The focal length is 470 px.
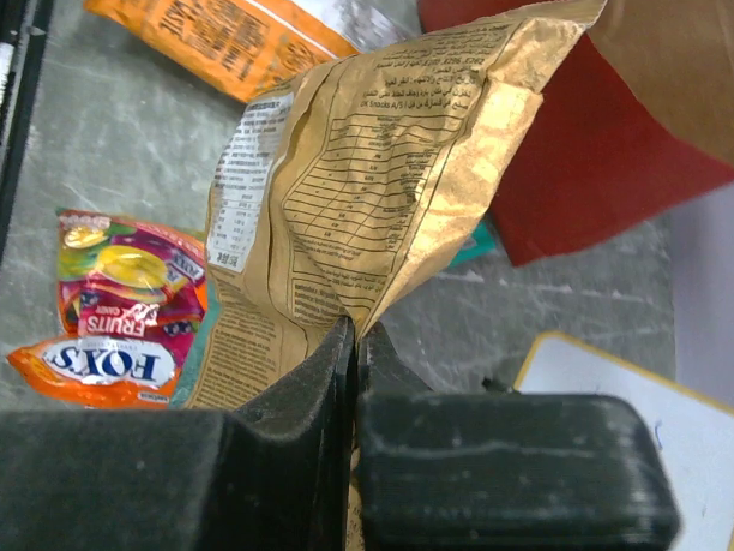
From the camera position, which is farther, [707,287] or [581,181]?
[707,287]

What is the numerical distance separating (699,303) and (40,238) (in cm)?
69.0

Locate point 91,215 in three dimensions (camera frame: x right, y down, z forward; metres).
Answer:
(-0.214, -0.047, 0.370)

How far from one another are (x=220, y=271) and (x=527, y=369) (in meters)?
0.346

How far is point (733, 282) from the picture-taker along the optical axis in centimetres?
51.9

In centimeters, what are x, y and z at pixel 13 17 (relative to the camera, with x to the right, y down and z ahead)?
(-29.9, -21.8, 40.2)

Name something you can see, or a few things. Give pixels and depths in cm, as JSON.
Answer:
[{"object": "red paper bag", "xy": [585, 155], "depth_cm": 31.8}, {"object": "big tan chip bag", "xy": [371, 191], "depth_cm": 15.1}]

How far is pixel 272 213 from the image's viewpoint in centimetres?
19.4

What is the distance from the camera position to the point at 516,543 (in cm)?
3.0

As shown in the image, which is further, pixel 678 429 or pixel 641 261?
pixel 641 261

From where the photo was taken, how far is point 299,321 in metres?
0.177

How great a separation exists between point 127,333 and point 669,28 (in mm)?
531

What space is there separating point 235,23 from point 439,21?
7.84 inches

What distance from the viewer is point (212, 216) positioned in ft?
0.812

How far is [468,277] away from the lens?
0.496 m

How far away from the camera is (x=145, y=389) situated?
1.192 ft

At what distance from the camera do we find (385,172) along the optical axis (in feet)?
0.489

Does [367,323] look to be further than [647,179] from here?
No
